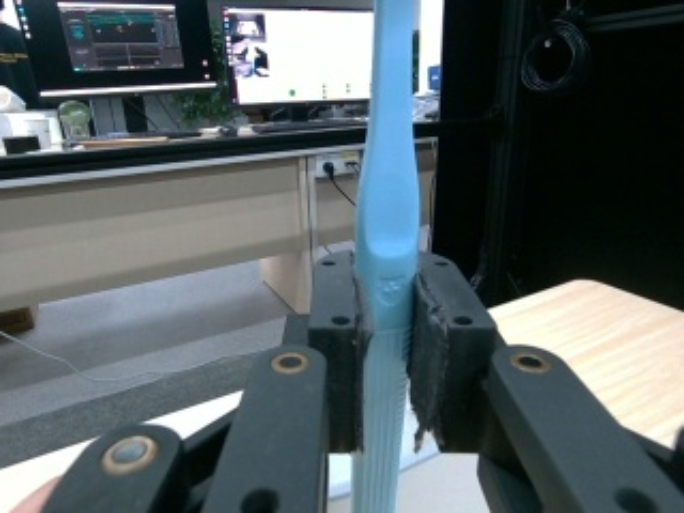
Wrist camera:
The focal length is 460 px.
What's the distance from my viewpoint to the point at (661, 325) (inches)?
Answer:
About 19.9 in from the camera.
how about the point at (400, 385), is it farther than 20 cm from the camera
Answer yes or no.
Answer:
No
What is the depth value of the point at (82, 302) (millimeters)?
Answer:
Maybe 2069 mm.
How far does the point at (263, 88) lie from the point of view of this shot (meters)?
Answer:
The point at (263, 88) sits about 1.695 m away.
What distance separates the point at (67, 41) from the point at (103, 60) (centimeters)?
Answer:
roughly 10.9 cm
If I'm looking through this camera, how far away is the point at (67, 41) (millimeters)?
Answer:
Maybe 1433 mm.
